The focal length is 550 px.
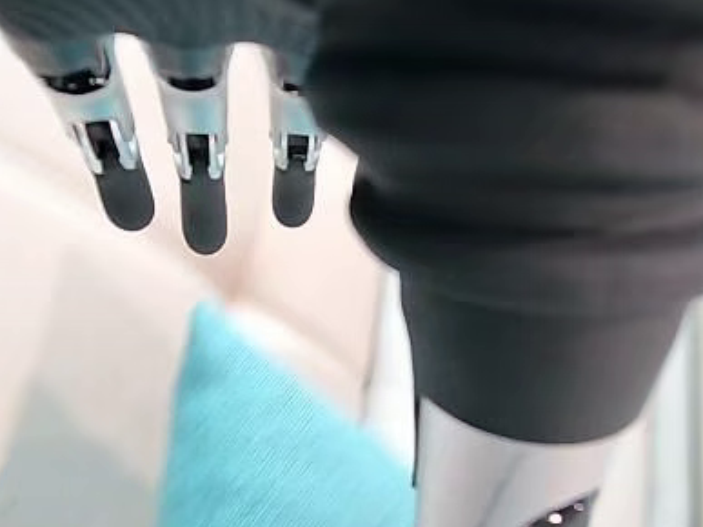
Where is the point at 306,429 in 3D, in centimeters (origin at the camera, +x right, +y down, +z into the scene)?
(-1.9, 7.0, 22.3)

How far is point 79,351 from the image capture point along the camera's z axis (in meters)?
0.285

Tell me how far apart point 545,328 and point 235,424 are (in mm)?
184

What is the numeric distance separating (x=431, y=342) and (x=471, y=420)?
0.41 inches

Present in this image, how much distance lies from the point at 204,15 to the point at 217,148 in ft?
0.292

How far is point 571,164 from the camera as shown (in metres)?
0.053

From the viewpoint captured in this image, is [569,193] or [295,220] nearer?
[569,193]

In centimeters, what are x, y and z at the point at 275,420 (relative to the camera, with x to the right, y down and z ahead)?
(-3.2, 6.6, 22.2)

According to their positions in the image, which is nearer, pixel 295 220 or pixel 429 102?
pixel 429 102

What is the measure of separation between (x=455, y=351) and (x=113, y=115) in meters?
0.116

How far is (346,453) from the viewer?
221 millimetres

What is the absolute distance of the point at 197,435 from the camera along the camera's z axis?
21.8cm

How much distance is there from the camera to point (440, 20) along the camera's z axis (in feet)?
0.171

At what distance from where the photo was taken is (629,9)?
0.049 meters

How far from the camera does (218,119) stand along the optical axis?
0.503 ft

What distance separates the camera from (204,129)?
0.154 metres

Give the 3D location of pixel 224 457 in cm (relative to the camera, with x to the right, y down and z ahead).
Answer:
(-5.1, 7.8, 20.9)

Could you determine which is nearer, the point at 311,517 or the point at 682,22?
the point at 682,22

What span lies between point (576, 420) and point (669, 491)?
2.296 ft

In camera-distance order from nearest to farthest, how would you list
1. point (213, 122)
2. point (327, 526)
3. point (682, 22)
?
point (682, 22) < point (213, 122) < point (327, 526)

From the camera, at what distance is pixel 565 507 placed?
6.7 centimetres

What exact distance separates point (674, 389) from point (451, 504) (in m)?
0.712

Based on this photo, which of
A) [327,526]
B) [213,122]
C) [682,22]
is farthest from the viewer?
[327,526]
